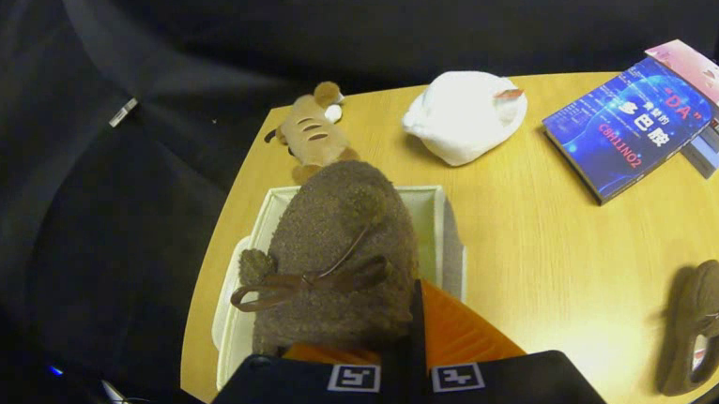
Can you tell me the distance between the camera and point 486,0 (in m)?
0.41

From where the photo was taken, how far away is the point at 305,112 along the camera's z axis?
1.894 ft

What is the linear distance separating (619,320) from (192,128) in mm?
1052

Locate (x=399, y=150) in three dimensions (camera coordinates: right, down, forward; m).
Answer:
(0.068, -0.102, 0.521)

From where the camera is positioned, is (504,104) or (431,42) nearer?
(504,104)

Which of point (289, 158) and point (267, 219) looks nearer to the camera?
point (267, 219)

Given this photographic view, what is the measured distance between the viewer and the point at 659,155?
0.26 metres

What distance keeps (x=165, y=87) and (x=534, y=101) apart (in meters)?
0.92

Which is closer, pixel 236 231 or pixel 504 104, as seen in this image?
pixel 504 104

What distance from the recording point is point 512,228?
373 millimetres

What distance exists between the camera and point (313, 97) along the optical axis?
0.61 meters

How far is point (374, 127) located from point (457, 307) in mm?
507

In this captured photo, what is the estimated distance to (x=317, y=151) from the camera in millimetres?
512

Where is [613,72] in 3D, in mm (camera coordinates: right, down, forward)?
(533, -299, 429)

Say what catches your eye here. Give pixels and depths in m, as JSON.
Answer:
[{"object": "smooth wood-grain table", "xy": [567, 250], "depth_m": 0.324}, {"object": "smooth white plastic storage box", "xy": [445, 222], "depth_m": 0.242}]

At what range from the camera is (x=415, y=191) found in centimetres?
26.0

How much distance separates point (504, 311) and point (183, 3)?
35.64 inches

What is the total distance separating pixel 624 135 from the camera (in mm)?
303
